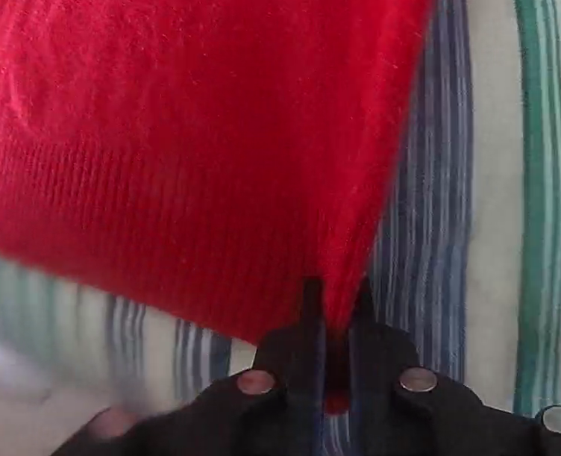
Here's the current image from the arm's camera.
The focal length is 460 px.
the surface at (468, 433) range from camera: 6.4 centimeters
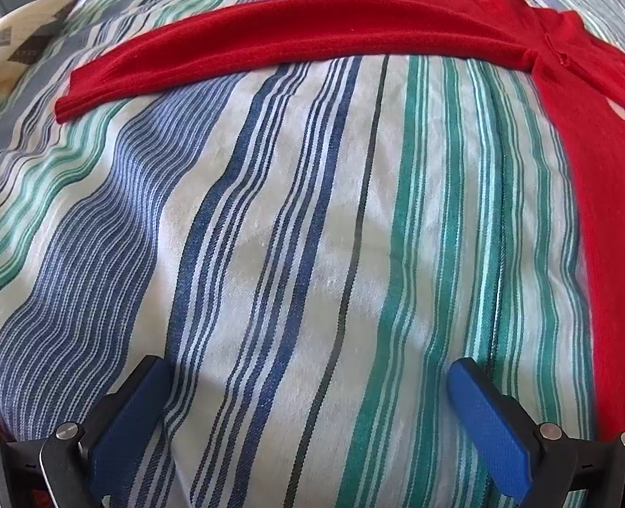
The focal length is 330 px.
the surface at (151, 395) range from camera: 8.1 centimeters
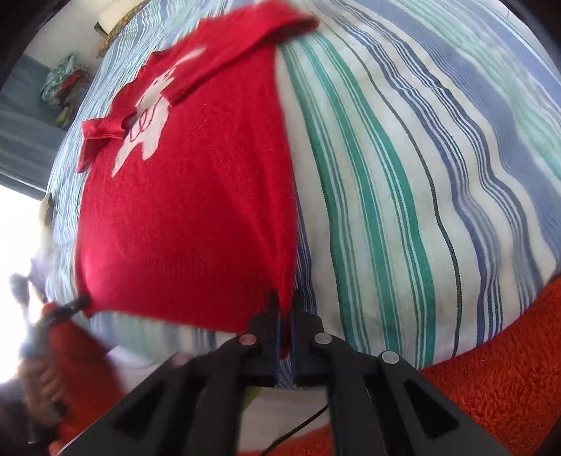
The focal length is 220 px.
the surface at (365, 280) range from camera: 10.1 centimeters
